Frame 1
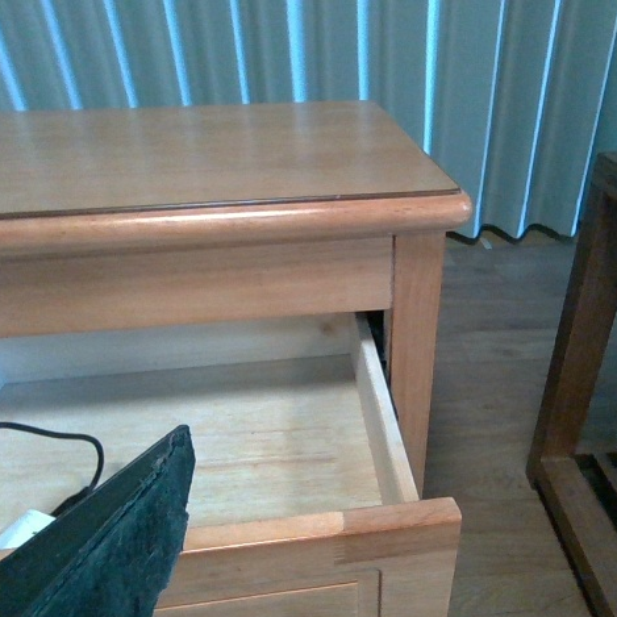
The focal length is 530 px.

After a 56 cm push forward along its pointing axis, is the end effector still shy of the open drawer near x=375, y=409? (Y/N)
N
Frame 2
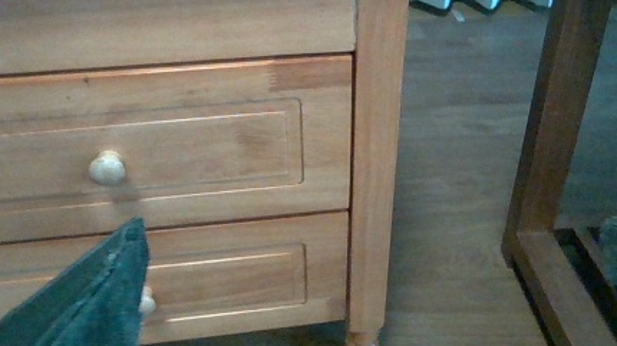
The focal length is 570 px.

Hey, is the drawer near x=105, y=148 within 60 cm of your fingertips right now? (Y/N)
Y
